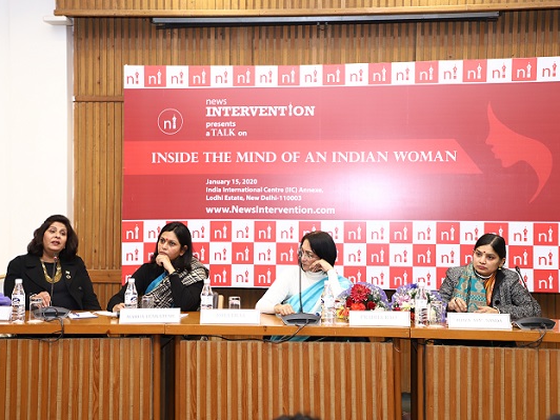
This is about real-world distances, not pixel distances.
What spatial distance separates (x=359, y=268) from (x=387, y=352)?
1.85 meters

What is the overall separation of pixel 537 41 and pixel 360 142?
4.79 ft

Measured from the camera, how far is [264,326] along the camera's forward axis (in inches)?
114

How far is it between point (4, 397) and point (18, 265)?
1001 mm

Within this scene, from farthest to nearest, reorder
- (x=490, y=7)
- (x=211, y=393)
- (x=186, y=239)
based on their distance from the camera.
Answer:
1. (x=490, y=7)
2. (x=186, y=239)
3. (x=211, y=393)

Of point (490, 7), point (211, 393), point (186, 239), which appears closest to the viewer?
point (211, 393)

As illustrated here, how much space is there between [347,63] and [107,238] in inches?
87.3

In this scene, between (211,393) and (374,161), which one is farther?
(374,161)

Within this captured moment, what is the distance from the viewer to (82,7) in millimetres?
4863

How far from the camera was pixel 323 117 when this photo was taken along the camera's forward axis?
4712mm

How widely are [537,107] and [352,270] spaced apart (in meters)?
1.70

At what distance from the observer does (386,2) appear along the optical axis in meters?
4.74

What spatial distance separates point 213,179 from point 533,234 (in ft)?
7.46

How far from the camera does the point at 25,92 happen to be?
4.99 m

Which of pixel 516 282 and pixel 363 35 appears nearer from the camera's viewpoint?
pixel 516 282

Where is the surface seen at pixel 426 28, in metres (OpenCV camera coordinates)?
(1.07, -1.32, 4.81)

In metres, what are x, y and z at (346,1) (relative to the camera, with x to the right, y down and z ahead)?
(0.48, -1.50, 4.76)

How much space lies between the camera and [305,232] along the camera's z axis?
186 inches

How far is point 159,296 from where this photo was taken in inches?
142

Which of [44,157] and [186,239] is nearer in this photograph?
[186,239]

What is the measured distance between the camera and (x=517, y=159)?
4560mm

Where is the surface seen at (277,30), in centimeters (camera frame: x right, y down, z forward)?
(-2, -134, 490)

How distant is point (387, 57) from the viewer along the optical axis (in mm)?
4811
